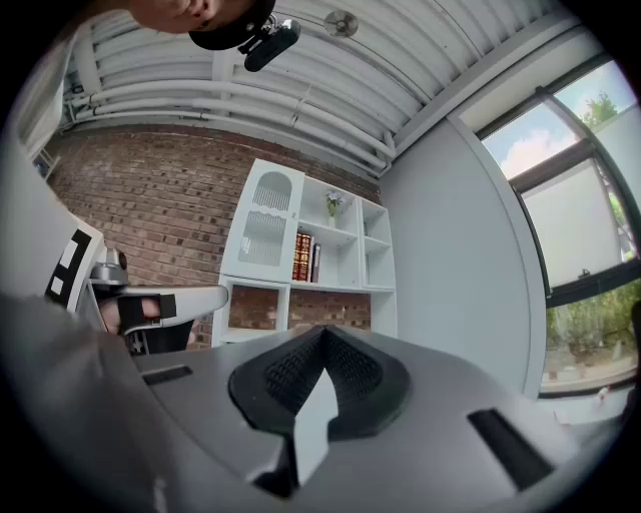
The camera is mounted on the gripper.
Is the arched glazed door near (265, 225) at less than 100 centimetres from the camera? Yes
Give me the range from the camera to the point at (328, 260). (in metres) 1.044 metres
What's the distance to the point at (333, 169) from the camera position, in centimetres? 145.7 centimetres
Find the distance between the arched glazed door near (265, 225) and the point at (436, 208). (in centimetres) 122.5 centimetres
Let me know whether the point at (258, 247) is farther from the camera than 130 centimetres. No
